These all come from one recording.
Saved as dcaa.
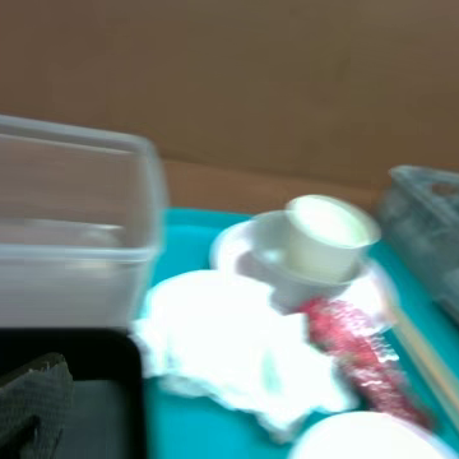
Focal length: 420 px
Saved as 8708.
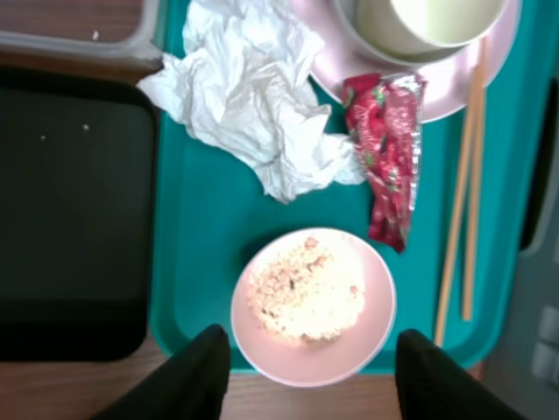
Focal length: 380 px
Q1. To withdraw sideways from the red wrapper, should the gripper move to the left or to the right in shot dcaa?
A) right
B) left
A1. B

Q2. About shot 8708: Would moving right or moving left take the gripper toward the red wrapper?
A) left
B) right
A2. B

